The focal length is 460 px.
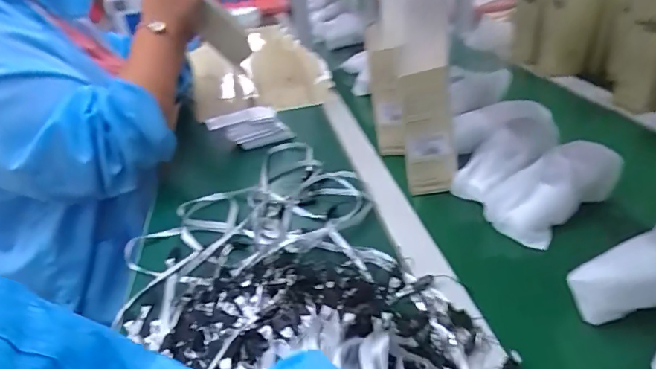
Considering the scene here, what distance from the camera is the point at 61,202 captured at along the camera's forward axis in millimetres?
673

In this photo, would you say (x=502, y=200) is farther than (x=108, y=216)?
No

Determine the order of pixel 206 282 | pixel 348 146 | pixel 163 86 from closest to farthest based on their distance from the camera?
pixel 206 282 < pixel 163 86 < pixel 348 146

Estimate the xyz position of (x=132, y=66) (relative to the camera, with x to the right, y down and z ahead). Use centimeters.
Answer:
(-39.6, -23.8, 92.5)

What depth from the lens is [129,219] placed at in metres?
0.758

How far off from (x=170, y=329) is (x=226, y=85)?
818mm

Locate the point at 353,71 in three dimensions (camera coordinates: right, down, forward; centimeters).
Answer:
(6.9, -30.4, 122.7)

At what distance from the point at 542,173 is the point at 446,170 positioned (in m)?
0.113

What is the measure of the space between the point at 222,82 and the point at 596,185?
33.72 inches

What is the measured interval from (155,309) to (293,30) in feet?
5.377

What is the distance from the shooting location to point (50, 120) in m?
0.589

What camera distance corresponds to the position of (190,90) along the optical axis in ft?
3.419

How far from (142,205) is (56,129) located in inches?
7.41

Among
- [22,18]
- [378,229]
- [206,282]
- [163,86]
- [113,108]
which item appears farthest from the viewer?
[163,86]

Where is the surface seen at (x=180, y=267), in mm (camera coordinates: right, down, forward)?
(-170, 96, 528)

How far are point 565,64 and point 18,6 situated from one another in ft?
3.530

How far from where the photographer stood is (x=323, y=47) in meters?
1.572

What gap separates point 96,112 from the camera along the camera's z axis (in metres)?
0.621

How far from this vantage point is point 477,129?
0.695 metres

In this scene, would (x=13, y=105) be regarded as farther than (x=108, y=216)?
No

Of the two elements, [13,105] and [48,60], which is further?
[48,60]

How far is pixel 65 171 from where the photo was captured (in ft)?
2.057

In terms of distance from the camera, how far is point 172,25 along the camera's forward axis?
3.178 feet
